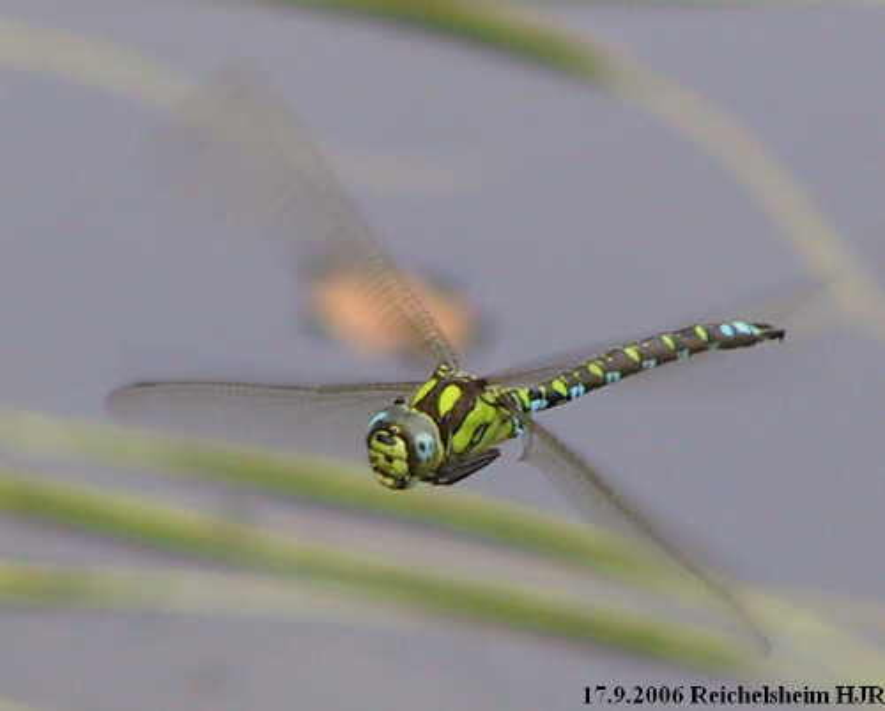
camera-to-point at (298, 214) distance: 22.6 centimetres.
measured distance the dragonfly at (448, 393) to the point at (492, 510): 1.6 centimetres.
deeper object, the point at (52, 547) vs the dragonfly at (448, 393): The point at (52, 547).
camera depth of the point at (492, 510): 24.0 centimetres.
est. distance the point at (298, 214) to the point at (475, 398): 2.9 centimetres.
the point at (475, 398) camera depth: 23.5 centimetres.
